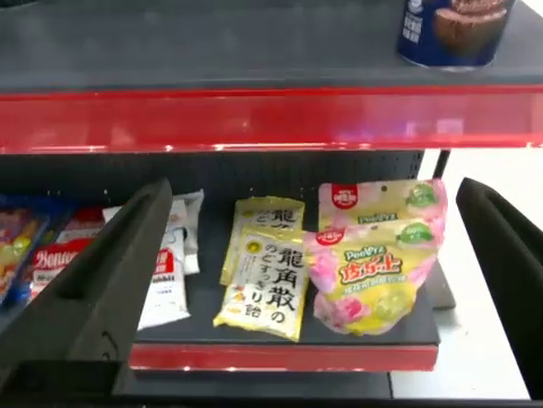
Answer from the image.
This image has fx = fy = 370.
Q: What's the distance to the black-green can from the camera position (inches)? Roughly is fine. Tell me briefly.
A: I can't find the black-green can in this picture.
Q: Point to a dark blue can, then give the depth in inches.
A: (454,28), 8 inches
